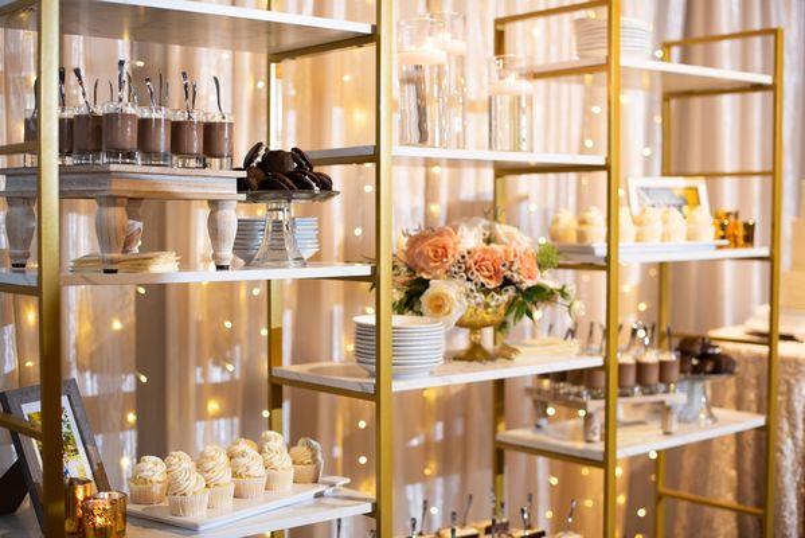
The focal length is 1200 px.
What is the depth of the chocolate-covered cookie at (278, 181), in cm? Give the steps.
Endpoints: (259, 186), (297, 187)
True size ≈ 7.5 cm
Apparent size = √((297 - 259)² + (187 - 186)²) = 38 px
Depth = focal length · true size / apparent size = 1200 · 7.5 / 38 = 236.8 cm
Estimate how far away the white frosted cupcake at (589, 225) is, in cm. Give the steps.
Endpoints: (592, 206), (592, 244)
True size ≈ 10.0 cm
Apparent size = 244 - 206 = 38 px
Depth = focal length · true size / apparent size = 1200 · 10.0 / 38 = 315.8 cm
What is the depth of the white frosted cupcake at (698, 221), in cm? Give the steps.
Endpoints: (700, 205), (700, 241)
True size ≈ 10.2 cm
Apparent size = 241 - 205 = 36 px
Depth = focal length · true size / apparent size = 1200 · 10.2 / 36 = 340.0 cm
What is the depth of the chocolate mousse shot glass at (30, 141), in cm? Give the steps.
Endpoints: (32, 110), (32, 166)
True size ≈ 10.1 cm
Apparent size = 166 - 110 = 56 px
Depth = focal length · true size / apparent size = 1200 · 10.1 / 56 = 216.4 cm
